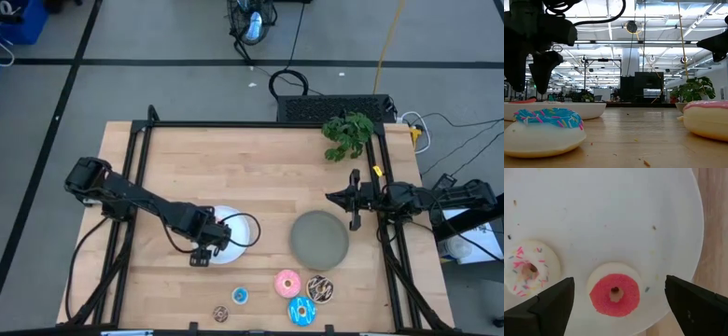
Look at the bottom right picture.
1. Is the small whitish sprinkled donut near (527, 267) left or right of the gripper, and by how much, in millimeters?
Left by 76 mm.
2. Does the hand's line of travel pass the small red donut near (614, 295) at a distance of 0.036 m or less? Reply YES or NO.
YES.
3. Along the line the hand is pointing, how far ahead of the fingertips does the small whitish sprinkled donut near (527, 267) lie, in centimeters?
1.9 cm.
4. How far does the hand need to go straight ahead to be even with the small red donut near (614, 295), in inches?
0.4 in.
